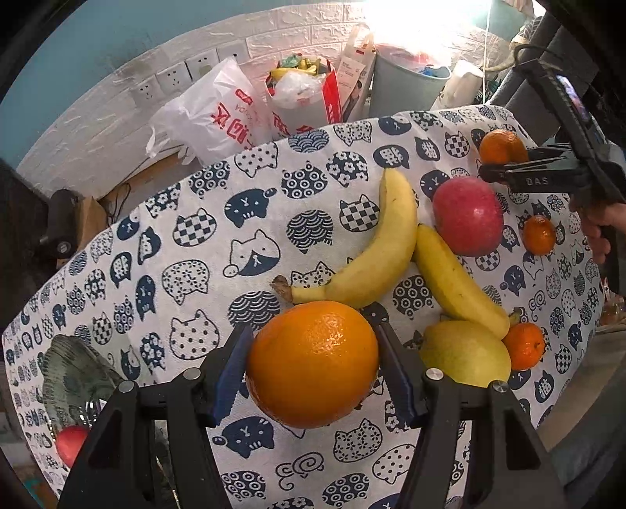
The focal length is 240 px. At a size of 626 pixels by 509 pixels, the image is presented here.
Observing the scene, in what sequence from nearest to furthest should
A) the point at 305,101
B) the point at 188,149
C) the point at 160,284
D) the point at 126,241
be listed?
the point at 160,284
the point at 126,241
the point at 305,101
the point at 188,149

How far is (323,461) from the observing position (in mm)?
145

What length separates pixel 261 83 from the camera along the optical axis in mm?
535

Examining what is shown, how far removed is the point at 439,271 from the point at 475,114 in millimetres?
274

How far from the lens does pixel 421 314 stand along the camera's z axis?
0.629 feet

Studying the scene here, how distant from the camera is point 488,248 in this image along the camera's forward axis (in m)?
0.167

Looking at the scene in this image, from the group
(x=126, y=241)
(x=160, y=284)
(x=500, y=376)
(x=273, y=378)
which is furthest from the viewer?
(x=126, y=241)

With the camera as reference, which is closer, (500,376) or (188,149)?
(500,376)

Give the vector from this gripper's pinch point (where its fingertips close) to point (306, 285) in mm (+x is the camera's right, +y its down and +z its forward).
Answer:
(-4, -18, 62)

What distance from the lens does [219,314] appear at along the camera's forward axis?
173 millimetres

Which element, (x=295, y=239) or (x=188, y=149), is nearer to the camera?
(x=295, y=239)

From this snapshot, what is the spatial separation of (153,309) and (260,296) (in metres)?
0.093

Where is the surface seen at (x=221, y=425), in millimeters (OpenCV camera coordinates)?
(-67, 120, 141)

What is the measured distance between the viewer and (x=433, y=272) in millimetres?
180

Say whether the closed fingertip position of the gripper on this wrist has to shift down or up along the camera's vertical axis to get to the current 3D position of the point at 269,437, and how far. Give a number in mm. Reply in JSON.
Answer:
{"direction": "down", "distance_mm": 97}

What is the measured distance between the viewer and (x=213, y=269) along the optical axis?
0.184 metres

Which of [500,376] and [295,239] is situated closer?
[500,376]

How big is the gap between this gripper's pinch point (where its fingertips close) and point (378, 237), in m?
0.093

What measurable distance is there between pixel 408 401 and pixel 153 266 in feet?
0.658

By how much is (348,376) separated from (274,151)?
201mm

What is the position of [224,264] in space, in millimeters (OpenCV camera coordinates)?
(-71, 0, 188)

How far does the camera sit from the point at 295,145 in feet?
0.686

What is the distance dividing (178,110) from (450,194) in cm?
58.1

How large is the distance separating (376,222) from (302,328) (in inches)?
5.92

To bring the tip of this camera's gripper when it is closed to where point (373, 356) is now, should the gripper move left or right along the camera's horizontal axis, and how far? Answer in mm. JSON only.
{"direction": "right", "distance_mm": 28}

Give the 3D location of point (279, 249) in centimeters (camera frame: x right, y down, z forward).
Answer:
(-2.6, -1.2, 19.9)

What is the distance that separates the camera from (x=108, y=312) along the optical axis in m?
0.184
